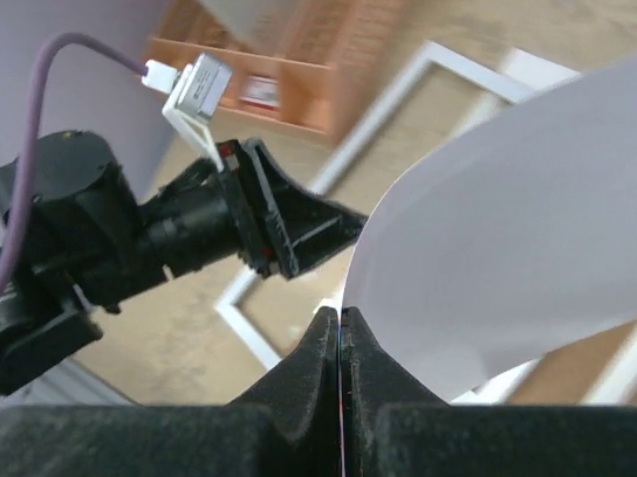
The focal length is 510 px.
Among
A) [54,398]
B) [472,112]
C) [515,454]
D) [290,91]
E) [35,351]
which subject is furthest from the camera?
[54,398]

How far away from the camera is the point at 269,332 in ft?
2.085

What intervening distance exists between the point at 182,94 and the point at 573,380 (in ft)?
1.390

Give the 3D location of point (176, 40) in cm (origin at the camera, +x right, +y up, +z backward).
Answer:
(-21.2, 29.6, -78.5)

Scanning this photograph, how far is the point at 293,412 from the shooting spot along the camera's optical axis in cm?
7.4

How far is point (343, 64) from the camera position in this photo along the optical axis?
2.031 feet

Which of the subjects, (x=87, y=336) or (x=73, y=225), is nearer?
(x=73, y=225)

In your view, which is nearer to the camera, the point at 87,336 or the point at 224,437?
the point at 224,437

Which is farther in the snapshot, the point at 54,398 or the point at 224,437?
the point at 54,398

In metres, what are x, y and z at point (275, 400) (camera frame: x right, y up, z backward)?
(-0.007, -0.026, -0.080)

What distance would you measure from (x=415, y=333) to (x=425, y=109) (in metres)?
0.481

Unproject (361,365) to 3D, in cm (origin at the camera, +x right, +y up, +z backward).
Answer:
(0.8, -2.4, -9.6)

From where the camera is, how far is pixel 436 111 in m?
0.623

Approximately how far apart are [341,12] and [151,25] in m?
0.286

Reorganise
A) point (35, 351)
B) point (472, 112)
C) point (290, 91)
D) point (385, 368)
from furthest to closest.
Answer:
point (290, 91), point (472, 112), point (35, 351), point (385, 368)

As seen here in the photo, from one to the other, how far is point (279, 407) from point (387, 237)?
11.4 cm

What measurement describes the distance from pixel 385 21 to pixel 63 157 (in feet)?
1.621

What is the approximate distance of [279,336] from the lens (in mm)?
628

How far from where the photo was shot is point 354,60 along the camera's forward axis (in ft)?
2.084

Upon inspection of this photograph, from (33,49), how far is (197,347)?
427 mm

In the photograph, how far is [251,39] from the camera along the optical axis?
68.2 cm

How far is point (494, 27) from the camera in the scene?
62.2 centimetres

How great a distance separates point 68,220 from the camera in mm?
294
